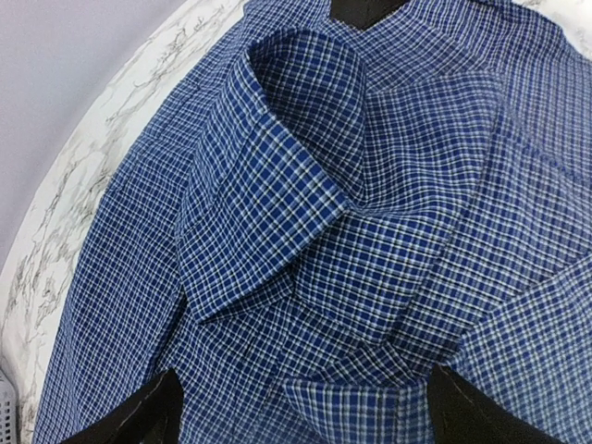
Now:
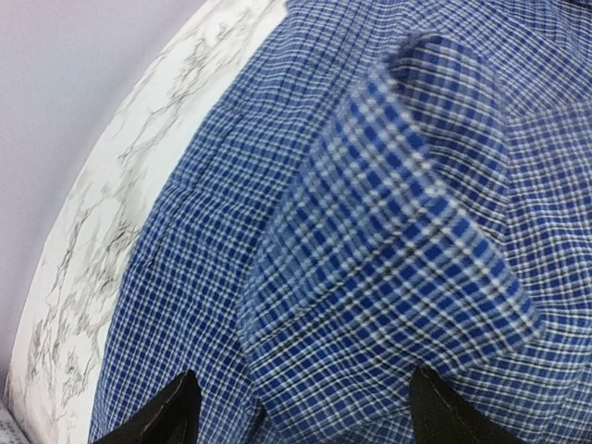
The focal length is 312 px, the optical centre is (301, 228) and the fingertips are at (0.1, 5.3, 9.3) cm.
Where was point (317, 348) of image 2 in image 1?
[217, 234]
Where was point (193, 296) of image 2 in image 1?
[149, 213]
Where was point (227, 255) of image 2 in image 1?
[174, 181]
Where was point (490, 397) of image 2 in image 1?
[341, 280]
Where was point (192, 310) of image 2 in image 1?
[147, 223]
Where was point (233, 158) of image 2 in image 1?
[188, 117]
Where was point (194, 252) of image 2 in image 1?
[153, 180]
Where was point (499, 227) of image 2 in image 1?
[355, 157]
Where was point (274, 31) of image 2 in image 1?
[233, 27]
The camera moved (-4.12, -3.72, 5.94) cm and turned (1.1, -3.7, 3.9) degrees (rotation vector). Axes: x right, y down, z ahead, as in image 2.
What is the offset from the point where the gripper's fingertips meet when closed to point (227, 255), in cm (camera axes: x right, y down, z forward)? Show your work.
Same point in image 1: (174, 181)
Lens distortion: small
Corrected for the turn = (174, 181) rotated by (-1.1, 3.7, -3.9) degrees = (195, 196)
Disparity in y = 196 - 255 = -59 px
Pixels from centre = 196 - 228 = -32 px
Depth = (focal length * move down - pixels from centre * move ahead) / disparity = (312 * (-3.72) - (-32) * 5.94) / (-59) = (-1160.64 - (-190.08)) / (-59) = -970.56 / (-59) = 16.5 cm
Right of the camera = (x - centre x) * depth / focal length = (227 - 301) * 16.5 / 312 = -3.9 cm
Down from the camera = (y - centre y) * depth / focal length = (255 - 228) * 16.5 / 312 = 1.4 cm
From the fingertips = (right, down, depth) - fingertips = (-3.9, 1.4, 16.5) - (0.1, 5.3, 9.3) = (-4.0, -3.9, 7.2) cm
Between the fingers? no
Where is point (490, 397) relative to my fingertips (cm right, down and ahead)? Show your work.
Same point in image 1: (341, 280)
Lens distortion: too large to triangulate
Estimated depth ~ 8.9 cm
Right of the camera ~ 7.0 cm
Down from the camera ~ 6.2 cm
From the fingertips = (right, down, depth) - fingertips = (7.0, 6.2, 8.9) - (0.1, 5.3, 9.3) = (6.9, 0.9, -0.4) cm
Between the fingers? no
